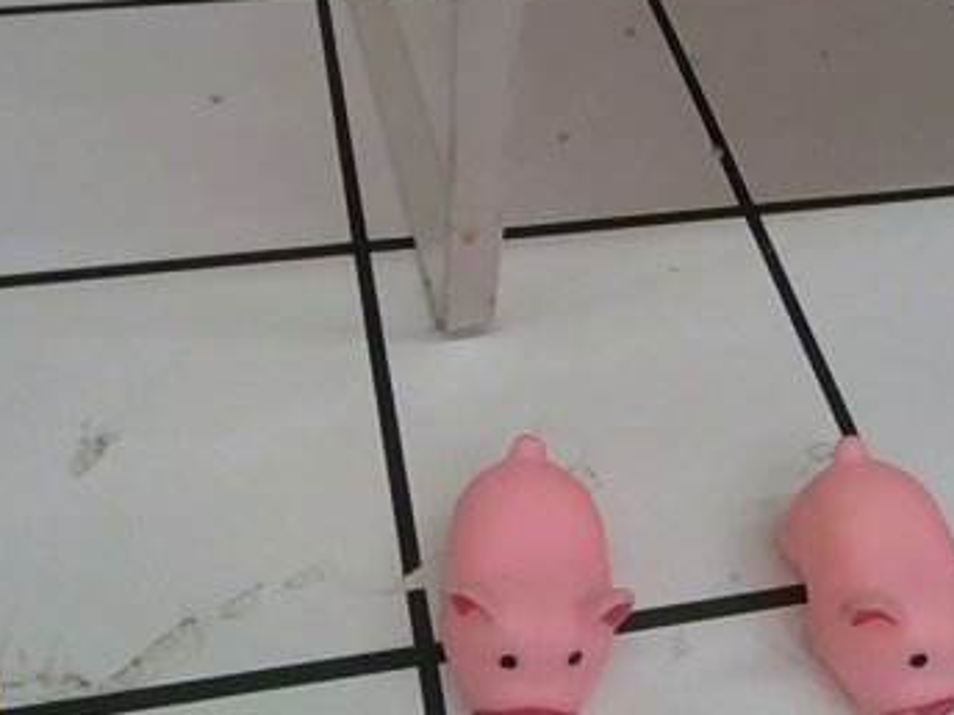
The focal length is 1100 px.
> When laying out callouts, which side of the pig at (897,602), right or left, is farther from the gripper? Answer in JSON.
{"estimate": "right"}
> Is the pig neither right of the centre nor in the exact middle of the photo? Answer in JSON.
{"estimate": "no"}
